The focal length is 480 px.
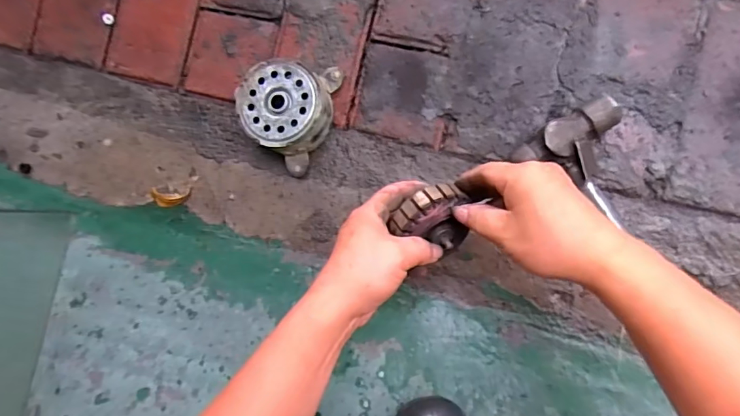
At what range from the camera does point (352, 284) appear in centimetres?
36.3

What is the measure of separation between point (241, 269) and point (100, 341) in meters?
0.182

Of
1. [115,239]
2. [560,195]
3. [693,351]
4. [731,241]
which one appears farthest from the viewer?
[115,239]

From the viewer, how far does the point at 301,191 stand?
0.595 metres

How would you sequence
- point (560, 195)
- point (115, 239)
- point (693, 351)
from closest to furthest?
point (693, 351) → point (560, 195) → point (115, 239)

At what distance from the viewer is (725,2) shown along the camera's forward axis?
0.519 metres

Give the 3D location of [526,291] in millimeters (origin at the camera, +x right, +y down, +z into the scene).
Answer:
(178, 95, 545)

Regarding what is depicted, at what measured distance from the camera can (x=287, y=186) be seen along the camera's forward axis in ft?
1.968

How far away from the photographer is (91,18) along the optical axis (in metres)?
0.694

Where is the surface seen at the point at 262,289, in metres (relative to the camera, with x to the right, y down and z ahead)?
(-0.130, 0.098, 0.580)

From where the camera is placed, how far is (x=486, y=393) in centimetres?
51.5

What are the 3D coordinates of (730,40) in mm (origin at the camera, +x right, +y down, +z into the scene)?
(387, -180, 517)

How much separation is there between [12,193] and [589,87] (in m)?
0.768

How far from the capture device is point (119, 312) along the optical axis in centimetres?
58.2

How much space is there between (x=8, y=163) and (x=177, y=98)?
11.06 inches

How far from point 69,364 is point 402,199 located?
17.62 inches

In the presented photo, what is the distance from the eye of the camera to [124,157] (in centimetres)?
64.7

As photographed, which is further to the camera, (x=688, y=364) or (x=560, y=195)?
(x=560, y=195)

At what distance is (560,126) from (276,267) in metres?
0.361

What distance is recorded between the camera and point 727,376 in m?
0.270

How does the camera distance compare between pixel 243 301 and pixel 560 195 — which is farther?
pixel 243 301

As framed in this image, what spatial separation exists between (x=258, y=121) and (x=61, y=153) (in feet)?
1.089

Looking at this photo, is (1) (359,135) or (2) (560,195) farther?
(1) (359,135)
